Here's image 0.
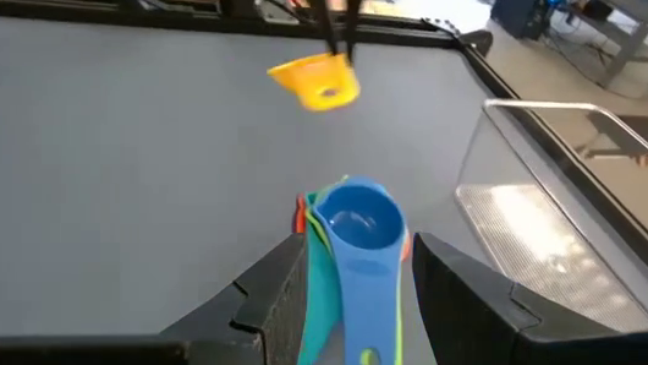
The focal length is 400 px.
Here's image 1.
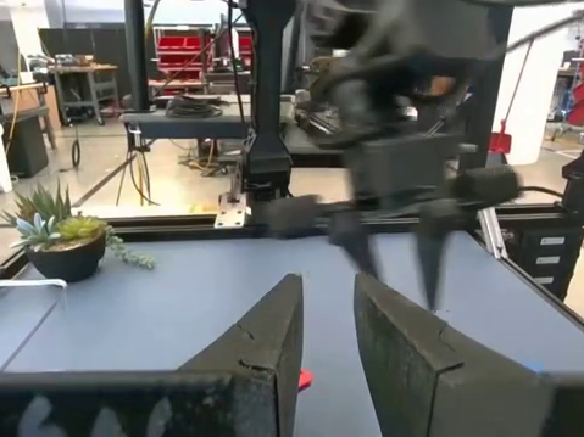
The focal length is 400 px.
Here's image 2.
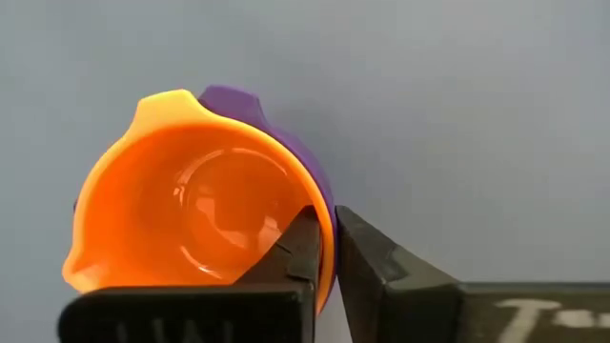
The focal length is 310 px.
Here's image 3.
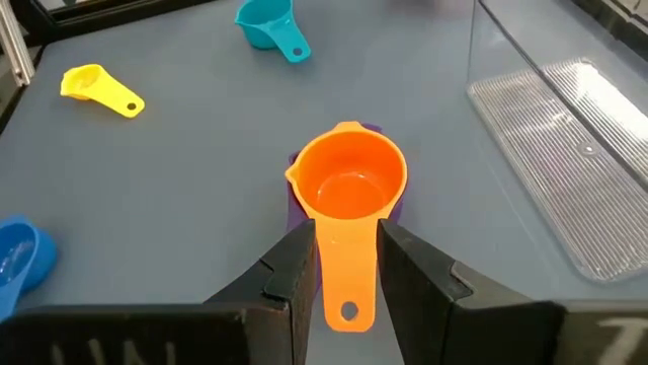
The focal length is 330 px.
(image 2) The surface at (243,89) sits 6.5 inches from the camera.
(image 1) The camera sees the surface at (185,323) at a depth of 18.3 inches.
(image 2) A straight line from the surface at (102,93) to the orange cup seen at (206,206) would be 4.7 inches long.
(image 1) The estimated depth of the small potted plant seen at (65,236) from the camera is 20.3 inches.
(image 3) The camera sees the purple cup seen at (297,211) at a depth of 8.7 inches.
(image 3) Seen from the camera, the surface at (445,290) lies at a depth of 2.5 inches.
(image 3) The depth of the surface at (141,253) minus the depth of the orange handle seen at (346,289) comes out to 3.8 inches.
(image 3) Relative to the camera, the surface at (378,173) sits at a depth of 9.9 inches.
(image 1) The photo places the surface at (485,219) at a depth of 25.5 inches.
